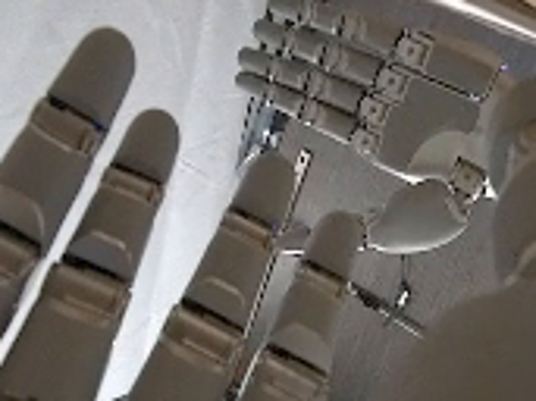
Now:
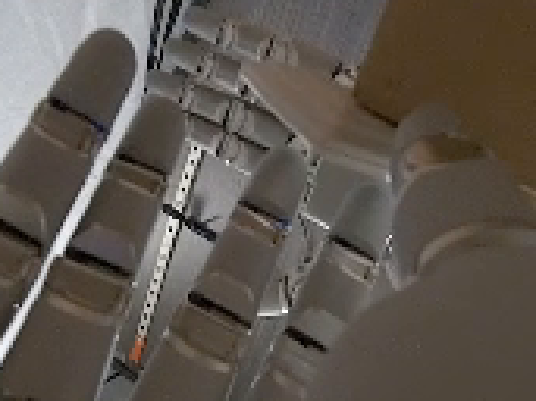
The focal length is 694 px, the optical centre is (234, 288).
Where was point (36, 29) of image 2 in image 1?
[159, 34]
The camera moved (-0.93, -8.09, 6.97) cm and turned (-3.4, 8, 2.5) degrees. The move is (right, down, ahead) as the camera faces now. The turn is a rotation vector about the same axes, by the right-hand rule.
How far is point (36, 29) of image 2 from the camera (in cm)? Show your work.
Same point in image 1: (159, 34)
Lens distortion: small, but non-square pixels can throw off triangulation
Depth by eye: about 85.0 cm
